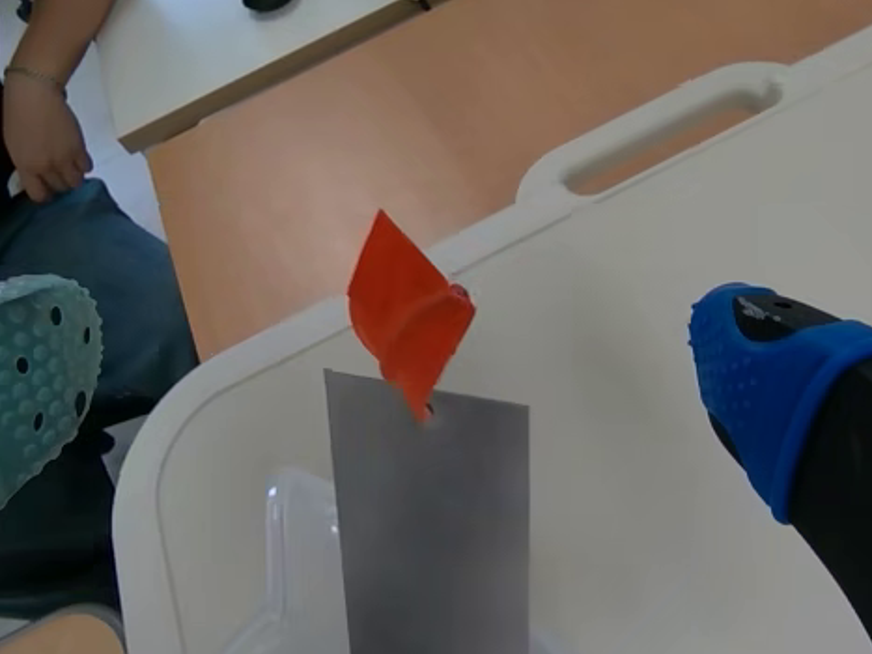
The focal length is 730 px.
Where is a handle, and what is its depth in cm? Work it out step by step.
Location: (747, 85)
Edges: (521, 201), (786, 67)
Size in the image = sqrt((786 - 521)^2 + (201 - 67)^2) = 297 px
Actual size ≈ 12.8 cm
Distance = focal length * actual size / size in the image = 730 * 12.8 / 297 = 31.5 cm
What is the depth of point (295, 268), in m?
0.623
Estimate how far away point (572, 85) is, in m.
0.663
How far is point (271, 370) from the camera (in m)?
0.288
